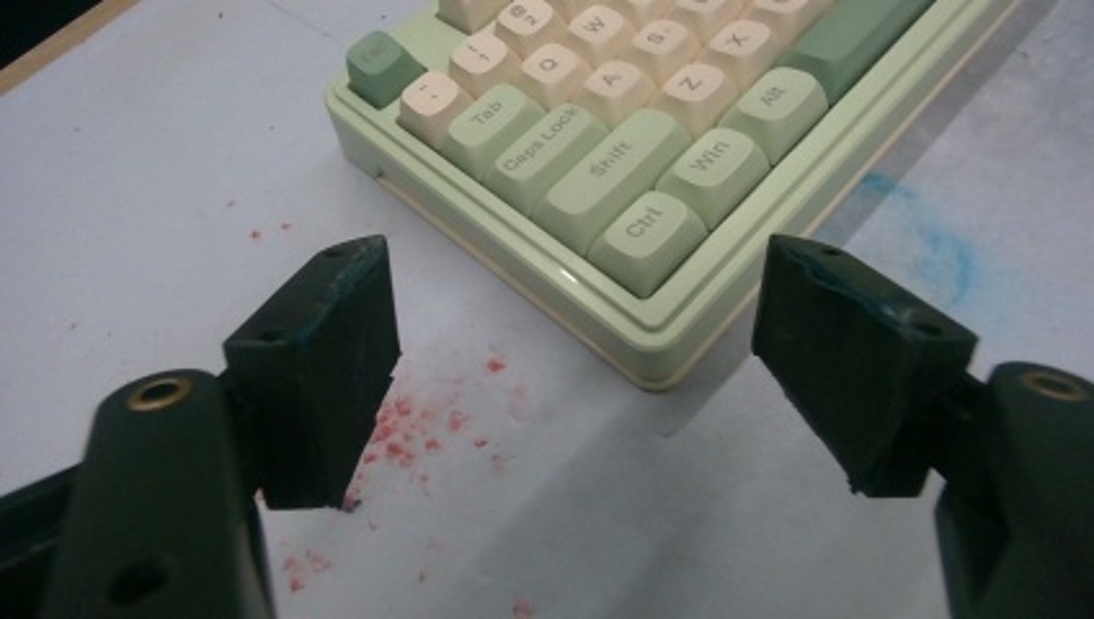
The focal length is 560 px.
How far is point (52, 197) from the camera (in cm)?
24.1
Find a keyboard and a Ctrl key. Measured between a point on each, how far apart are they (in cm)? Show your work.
Keyboard: pixel (612, 135), depth ≈ 13.9 cm
Ctrl key: pixel (654, 235), depth ≈ 12.2 cm
Difference in the image plane ≈ 2.8 cm
Depth difference = 13.9 - 12.2 = 1.7 cm
Total distance = √(difference in the image plane² + depth difference²) = √(2.8² + 1.7²) = 3.3 cm
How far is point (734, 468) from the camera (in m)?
0.12
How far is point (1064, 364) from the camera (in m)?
0.12
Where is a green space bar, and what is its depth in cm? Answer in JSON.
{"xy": [837, 50], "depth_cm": 13.6}
